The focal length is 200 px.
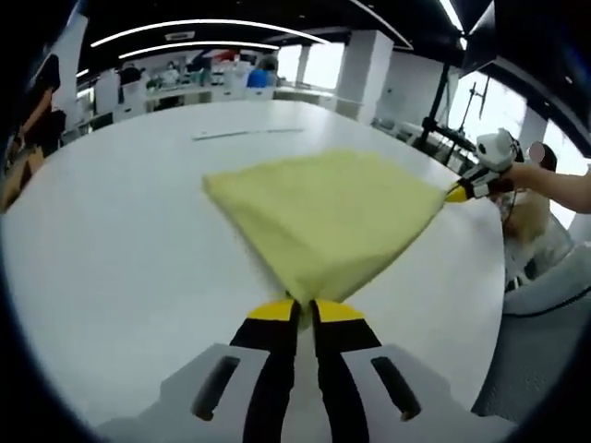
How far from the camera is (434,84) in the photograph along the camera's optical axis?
294.3cm

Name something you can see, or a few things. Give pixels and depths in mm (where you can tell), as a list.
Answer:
- pale yellow garment (322, 208): 215 mm
- smooth white round table (111, 241)

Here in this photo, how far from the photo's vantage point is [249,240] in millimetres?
166

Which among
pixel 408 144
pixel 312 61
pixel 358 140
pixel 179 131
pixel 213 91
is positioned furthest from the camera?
pixel 312 61

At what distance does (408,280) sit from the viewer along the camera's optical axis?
6.27 inches

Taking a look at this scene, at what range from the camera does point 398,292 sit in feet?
0.484

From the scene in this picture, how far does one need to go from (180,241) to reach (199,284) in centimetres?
5.0

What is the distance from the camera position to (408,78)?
3.342 metres

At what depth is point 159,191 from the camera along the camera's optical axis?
19.6 centimetres

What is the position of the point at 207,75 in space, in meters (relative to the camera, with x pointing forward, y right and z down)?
(3.731, -2.571, -3.796)

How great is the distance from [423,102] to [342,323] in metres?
5.050

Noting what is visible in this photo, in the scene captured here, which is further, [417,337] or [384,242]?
[384,242]

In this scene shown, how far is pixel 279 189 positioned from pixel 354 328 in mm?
179

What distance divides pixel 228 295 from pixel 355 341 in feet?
0.304

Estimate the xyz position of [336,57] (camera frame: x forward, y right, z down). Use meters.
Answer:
(3.873, 0.868, -4.240)

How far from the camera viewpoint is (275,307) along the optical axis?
0.313 ft

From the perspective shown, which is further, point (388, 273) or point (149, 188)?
point (149, 188)

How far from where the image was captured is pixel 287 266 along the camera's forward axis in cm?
14.7
